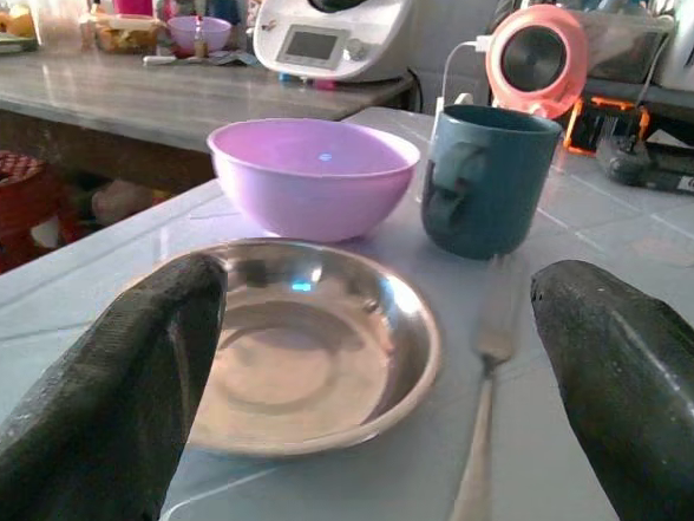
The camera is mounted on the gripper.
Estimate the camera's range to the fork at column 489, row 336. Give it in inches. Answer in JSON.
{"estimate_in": 10.2}
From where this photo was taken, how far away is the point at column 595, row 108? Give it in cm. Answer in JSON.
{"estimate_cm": 60.9}
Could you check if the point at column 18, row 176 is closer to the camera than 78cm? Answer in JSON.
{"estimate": false}
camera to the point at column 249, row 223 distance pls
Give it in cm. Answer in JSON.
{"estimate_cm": 35.3}
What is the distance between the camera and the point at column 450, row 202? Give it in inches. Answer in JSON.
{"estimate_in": 12.0}
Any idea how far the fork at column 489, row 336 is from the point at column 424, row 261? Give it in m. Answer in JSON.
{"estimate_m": 0.080}
